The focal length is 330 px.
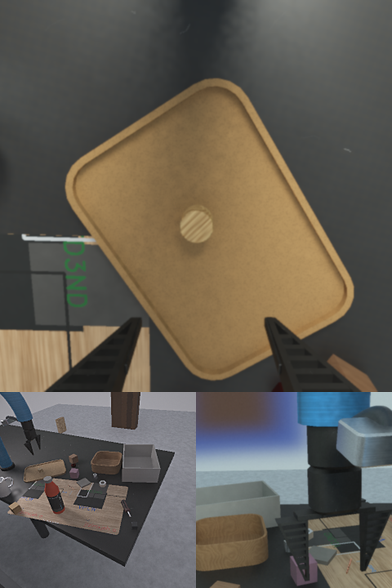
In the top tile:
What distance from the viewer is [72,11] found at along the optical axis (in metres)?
0.266

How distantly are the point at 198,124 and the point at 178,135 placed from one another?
2.0 cm

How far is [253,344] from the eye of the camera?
31.8 centimetres

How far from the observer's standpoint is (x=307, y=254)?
298mm

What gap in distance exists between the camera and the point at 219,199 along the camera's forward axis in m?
0.290

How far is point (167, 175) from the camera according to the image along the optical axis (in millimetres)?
287

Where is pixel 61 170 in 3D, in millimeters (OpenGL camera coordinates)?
(-118, 22, -293)

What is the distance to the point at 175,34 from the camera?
267mm

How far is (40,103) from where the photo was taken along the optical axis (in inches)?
11.08

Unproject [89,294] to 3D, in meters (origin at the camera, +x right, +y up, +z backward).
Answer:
(-0.101, -0.093, -0.315)

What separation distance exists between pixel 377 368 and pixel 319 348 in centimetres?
6.4

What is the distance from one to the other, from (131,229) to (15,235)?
106 mm

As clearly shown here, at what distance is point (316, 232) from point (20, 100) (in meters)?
0.278

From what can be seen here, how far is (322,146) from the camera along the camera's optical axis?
281 mm

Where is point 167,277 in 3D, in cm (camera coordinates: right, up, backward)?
(-2.6, -7.5, -30.6)

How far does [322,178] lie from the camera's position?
286 mm
